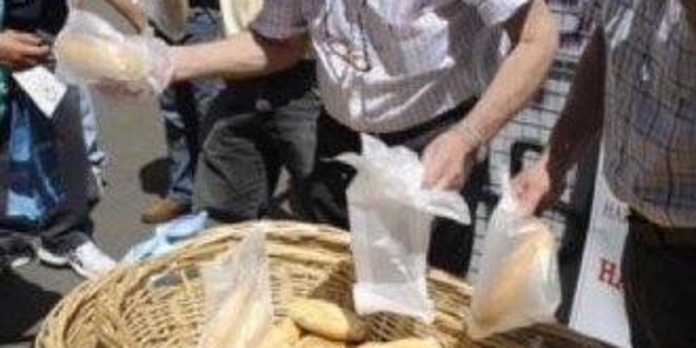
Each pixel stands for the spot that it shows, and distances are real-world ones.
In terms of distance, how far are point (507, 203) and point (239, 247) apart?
1.36 ft

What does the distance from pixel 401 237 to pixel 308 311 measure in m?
0.21

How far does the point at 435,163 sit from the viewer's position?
2.04 m

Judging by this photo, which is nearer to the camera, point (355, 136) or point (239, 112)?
point (355, 136)

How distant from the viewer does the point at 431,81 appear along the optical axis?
97.5 inches

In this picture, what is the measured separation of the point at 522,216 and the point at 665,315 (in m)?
0.26

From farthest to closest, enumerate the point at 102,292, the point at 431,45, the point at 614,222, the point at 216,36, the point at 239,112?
the point at 216,36, the point at 239,112, the point at 614,222, the point at 431,45, the point at 102,292

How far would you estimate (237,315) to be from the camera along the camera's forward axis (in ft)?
6.01

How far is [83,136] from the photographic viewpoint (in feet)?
16.0

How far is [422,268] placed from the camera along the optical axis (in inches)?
70.4

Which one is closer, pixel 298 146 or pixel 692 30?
pixel 692 30

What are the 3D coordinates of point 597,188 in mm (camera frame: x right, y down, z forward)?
(656, 39, 3225)

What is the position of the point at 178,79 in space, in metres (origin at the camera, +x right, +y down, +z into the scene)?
(-0.33, -0.18, 2.41)

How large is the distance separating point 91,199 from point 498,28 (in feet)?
10.0

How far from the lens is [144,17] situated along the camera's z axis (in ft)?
16.6

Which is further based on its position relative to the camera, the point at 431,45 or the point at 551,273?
the point at 431,45

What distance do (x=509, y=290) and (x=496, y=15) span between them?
834mm

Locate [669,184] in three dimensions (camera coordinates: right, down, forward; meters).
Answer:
(0.45, 0.01, 1.69)

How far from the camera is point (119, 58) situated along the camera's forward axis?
2.16 meters

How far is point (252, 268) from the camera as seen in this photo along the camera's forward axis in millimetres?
1881

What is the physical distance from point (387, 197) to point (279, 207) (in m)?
2.98

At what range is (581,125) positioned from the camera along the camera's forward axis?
2.03 m

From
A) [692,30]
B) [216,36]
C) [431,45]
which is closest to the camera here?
[692,30]
